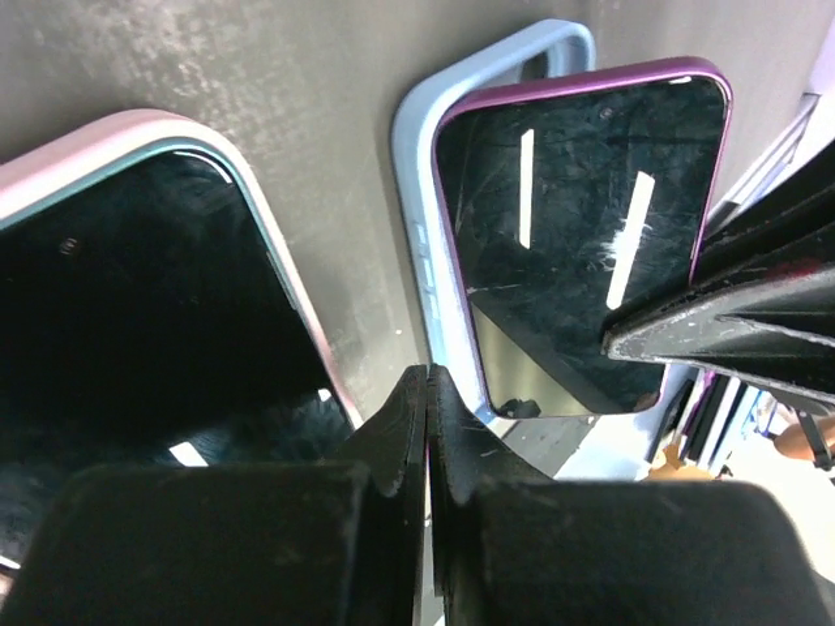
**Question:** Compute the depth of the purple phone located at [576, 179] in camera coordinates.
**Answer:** I'd say 5 inches.

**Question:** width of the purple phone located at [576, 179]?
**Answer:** Best guess: 3 inches.

